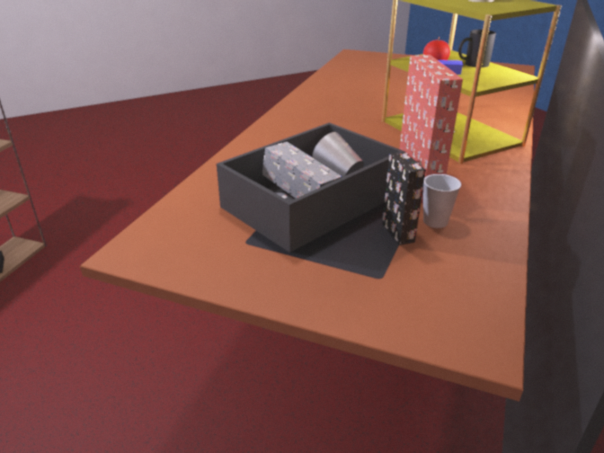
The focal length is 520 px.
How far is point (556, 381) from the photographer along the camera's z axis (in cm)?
106.4

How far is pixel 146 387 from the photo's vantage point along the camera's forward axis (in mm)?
1751

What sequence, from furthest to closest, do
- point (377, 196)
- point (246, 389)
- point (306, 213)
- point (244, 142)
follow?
point (246, 389) > point (244, 142) > point (377, 196) > point (306, 213)

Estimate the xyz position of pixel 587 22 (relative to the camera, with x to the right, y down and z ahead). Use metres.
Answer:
(0.923, -0.659, 1.720)

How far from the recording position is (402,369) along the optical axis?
1.835 m

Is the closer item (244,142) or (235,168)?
(235,168)

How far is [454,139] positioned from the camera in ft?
5.263

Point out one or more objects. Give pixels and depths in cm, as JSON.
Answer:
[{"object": "cup", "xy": [439, 199], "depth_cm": 116.4}, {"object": "box", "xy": [403, 197], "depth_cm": 109.8}]

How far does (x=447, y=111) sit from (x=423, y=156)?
0.130 metres

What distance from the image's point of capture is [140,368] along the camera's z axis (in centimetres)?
182.0

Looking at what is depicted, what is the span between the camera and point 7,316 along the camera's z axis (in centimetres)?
203.6

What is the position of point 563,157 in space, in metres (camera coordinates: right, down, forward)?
(0.796, -0.210, 1.619)

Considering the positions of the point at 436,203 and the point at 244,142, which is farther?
the point at 244,142

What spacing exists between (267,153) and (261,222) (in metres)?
0.187

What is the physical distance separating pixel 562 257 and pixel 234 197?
808mm

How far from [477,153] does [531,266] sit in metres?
0.523

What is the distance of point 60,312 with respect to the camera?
81.15 inches

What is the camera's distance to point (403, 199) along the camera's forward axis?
110.0 cm
